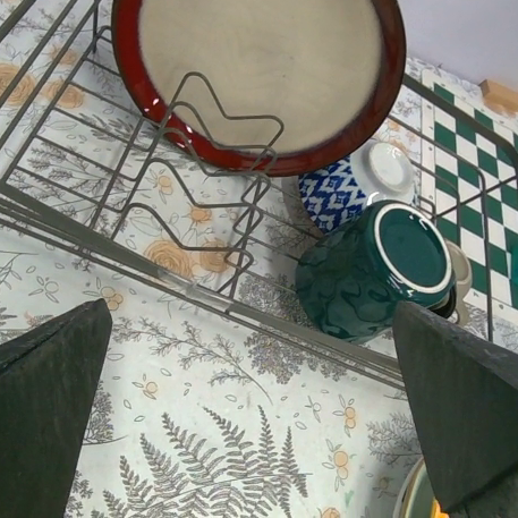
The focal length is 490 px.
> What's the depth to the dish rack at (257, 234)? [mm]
Approximately 418 mm.
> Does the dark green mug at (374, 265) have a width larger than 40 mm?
Yes.
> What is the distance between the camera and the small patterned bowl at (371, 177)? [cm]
Approximately 40.1 cm.
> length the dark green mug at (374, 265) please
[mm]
Approximately 113 mm.
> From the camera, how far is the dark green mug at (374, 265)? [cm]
Approximately 31.9 cm.
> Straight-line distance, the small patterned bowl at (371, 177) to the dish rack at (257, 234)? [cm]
Approximately 10.5 cm.
